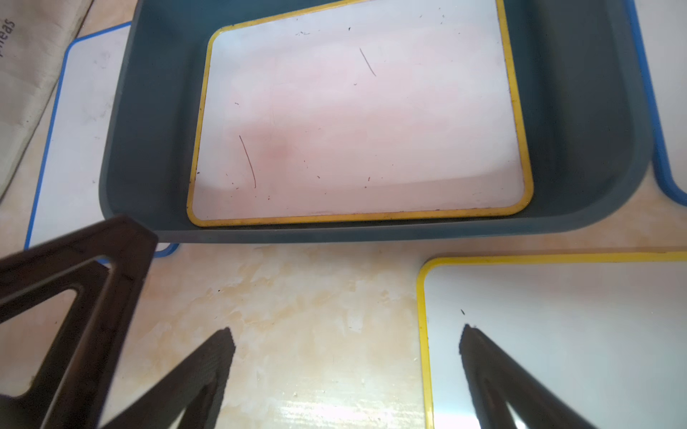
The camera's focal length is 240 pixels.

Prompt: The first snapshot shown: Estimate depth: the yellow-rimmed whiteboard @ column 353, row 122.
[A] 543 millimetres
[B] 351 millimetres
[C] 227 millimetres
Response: C

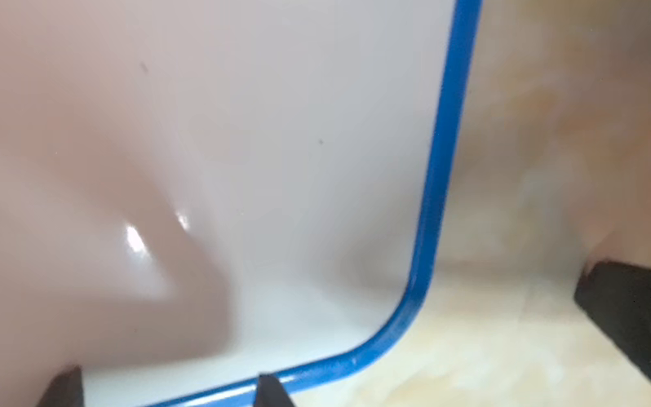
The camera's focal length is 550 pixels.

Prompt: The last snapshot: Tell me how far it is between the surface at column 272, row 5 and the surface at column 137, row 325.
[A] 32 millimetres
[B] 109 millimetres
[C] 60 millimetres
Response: C

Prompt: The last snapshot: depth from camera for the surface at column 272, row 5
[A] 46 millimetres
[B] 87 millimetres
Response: B

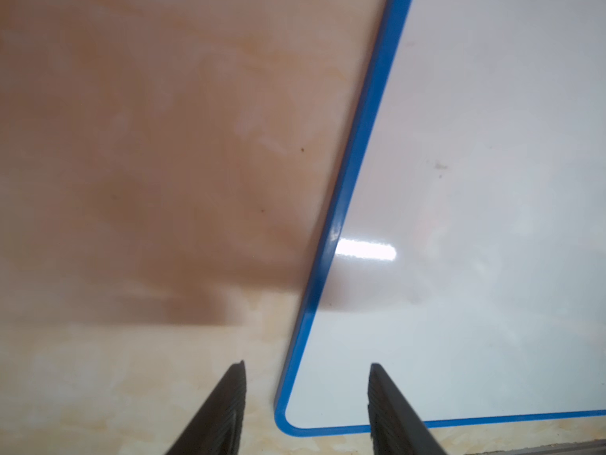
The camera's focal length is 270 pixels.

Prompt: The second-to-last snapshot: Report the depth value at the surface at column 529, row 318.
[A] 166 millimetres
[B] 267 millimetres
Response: A

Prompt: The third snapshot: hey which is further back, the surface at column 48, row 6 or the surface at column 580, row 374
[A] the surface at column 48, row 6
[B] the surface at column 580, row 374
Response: B

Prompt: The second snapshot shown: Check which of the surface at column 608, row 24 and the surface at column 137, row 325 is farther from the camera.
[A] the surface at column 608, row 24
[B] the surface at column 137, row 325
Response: A

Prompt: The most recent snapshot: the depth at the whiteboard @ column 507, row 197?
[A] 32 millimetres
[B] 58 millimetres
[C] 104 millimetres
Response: C

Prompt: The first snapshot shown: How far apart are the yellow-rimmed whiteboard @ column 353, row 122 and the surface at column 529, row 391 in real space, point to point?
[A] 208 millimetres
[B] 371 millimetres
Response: A

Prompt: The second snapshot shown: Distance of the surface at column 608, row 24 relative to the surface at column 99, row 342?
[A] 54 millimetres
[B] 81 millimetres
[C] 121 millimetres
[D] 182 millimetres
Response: C

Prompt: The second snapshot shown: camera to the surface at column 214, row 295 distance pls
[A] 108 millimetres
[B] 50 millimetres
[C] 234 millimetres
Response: A

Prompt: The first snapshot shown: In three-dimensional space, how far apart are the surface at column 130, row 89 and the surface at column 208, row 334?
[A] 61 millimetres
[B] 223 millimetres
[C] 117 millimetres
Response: B

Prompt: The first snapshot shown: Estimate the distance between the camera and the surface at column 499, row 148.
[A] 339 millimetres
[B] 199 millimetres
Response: B

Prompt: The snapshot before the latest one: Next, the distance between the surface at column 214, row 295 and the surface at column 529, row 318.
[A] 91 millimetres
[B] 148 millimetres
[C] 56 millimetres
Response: A

